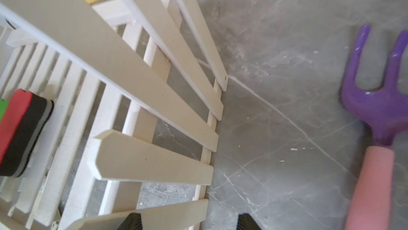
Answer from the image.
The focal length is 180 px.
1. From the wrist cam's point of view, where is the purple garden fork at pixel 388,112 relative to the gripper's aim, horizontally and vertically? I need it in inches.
7.4 inches to the right and 0.6 inches up, then it's aligned.
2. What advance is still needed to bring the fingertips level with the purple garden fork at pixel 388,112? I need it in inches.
The purple garden fork at pixel 388,112 is 3.7 inches ahead.
